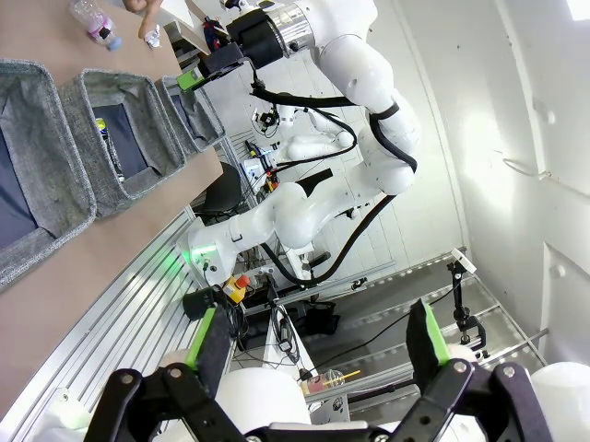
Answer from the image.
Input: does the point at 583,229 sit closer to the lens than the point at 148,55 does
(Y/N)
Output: N.
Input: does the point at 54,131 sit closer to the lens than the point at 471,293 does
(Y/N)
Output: Y.
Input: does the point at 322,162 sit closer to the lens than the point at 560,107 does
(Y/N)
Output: N.
